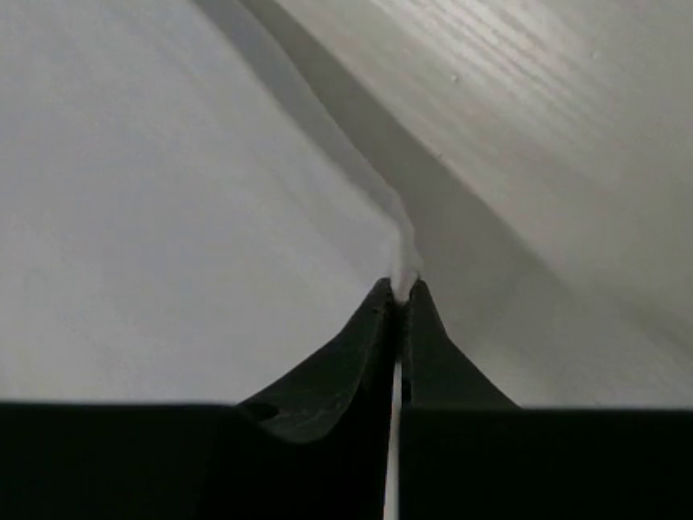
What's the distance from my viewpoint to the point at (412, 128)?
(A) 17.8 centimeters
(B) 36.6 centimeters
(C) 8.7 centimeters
A

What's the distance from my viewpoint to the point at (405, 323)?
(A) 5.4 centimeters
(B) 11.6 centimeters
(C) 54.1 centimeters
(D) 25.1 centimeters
B

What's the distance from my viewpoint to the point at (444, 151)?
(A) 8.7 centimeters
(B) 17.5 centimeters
B

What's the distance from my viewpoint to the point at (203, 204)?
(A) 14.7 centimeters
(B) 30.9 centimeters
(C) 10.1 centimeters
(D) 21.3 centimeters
D

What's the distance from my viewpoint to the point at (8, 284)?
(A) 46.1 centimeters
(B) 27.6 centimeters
B

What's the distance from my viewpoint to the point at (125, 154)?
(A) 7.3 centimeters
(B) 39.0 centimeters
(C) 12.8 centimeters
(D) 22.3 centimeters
D

